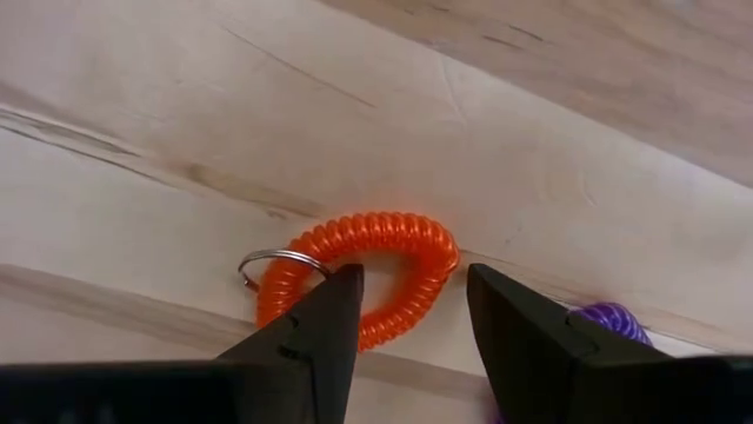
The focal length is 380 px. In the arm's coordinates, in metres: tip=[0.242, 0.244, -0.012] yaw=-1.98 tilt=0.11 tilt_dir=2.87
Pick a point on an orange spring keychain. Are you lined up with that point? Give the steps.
Orange spring keychain: at (400, 230)
Going straight down, the gripper lands at: (417, 278)
Gap right in the picture ~ -0.006 m
Gap up in the picture ~ 0.019 m
Picture right, in the arm's axes = (cos(yaw), sin(yaw)) = (cos(-1.98), sin(-1.98)) = (-0.398, -0.917)
Picture up, in the arm's axes = (-sin(yaw), cos(yaw)) = (0.917, -0.398)
Move = gap right * picture right + gap up * picture up = -0.006 * (-0.398, -0.917) + 0.019 * (0.917, -0.398) = (0.020, -0.002) m
Target = tip + move = (0.242, 0.244) + (0.020, -0.002) = (0.262, 0.242) m
Distance to move = sqrt(0.020**2 + (-0.002)**2) = 0.02010 m
Lined up (within 0.02 m)? 0.02010 >= 0.02, so no
